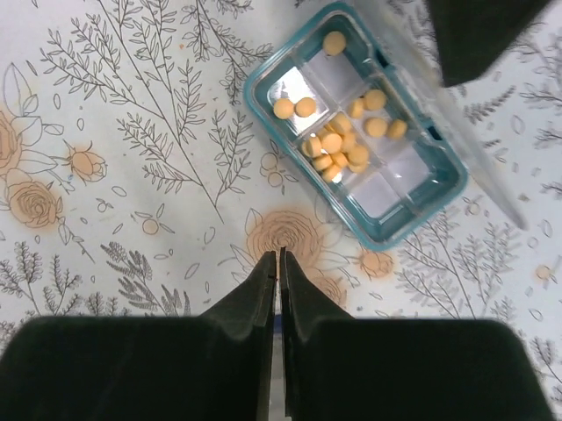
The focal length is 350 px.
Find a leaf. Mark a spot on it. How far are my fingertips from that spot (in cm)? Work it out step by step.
Where the fingertips would meet: pixel (278, 258), depth ≈ 14.9 cm
Leaf: pixel (33, 162), depth ≈ 18.4 cm
Forward = object depth - fingertip depth = 18.4 - 14.9 = 3.5 cm
Right of the fingertips ≈ -13.2 cm
Down from the fingertips ≈ -4.7 cm
Distance = √(forward² + right² + down²) = √(3.5² + (-13.2)² + (-4.7)²) = 14.4 cm
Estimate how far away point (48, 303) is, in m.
0.205
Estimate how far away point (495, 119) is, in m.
0.187
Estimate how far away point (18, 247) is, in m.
0.196
